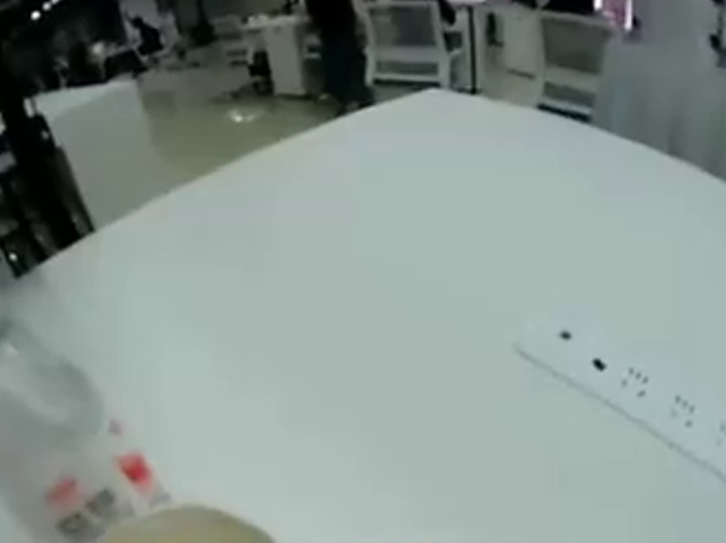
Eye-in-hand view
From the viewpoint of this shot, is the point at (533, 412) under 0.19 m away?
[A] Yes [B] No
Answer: B
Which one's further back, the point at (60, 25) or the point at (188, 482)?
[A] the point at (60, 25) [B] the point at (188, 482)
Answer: A
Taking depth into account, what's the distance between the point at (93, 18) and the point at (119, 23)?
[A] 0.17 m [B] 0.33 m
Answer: B
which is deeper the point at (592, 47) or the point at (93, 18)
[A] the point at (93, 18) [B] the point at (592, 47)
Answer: A
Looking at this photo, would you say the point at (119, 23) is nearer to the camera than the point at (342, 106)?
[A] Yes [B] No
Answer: B
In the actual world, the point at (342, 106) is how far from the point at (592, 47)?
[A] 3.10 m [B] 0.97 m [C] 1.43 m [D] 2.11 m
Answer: D
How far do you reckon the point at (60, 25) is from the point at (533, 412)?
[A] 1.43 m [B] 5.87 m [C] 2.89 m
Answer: B
